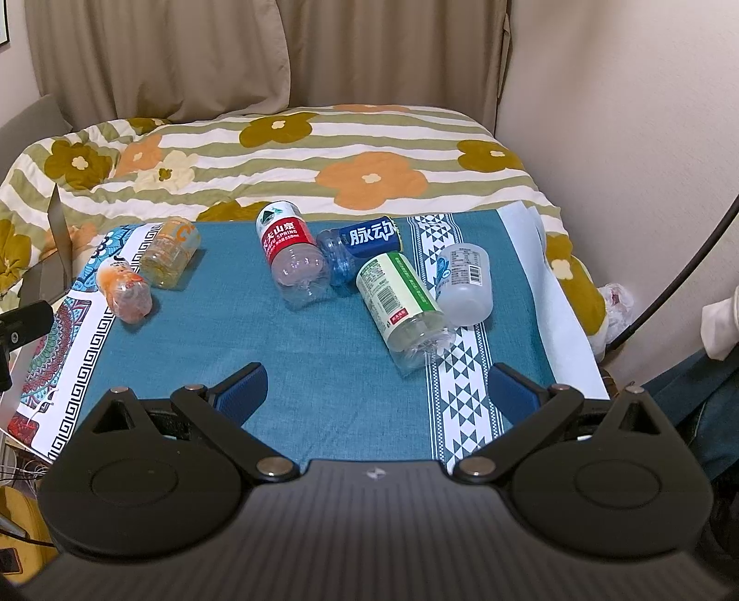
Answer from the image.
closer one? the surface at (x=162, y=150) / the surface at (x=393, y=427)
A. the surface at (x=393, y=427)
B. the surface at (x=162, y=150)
A

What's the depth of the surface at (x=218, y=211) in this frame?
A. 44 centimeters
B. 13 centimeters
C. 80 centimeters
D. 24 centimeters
C

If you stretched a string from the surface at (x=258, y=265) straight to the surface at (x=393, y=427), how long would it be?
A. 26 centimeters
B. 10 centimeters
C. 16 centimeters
A

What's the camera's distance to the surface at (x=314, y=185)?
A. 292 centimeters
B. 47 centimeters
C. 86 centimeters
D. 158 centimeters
C

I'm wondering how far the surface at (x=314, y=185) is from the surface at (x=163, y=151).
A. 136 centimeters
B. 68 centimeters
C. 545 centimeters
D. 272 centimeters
B

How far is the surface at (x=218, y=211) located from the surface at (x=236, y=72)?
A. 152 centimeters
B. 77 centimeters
B

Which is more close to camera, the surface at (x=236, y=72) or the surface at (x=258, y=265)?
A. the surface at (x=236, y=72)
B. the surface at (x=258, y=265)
B

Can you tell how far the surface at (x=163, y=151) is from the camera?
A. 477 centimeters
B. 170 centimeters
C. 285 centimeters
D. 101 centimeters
D

